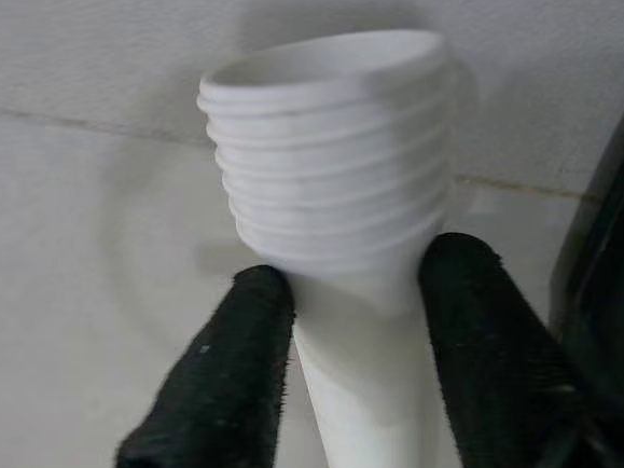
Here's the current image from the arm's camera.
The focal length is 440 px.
Give me the range from the camera to the white table leg near (338, 187).
[A] 1.8 inches
[B] 2.8 inches
[C] 1.1 inches
[D] 4.4 inches
B
Pick the nearer of the spot at (411, 171) and the spot at (152, 299).
[A] the spot at (411, 171)
[B] the spot at (152, 299)
A
Hey, which is nearer the camera, the spot at (58, 70) or the spot at (402, 342)?
[A] the spot at (402, 342)
[B] the spot at (58, 70)
A
How far is the white table leg near (338, 187) located from the spot at (152, 299)?
[A] 7.2 inches
[B] 1.6 inches
[C] 4.3 inches
[D] 2.6 inches
C
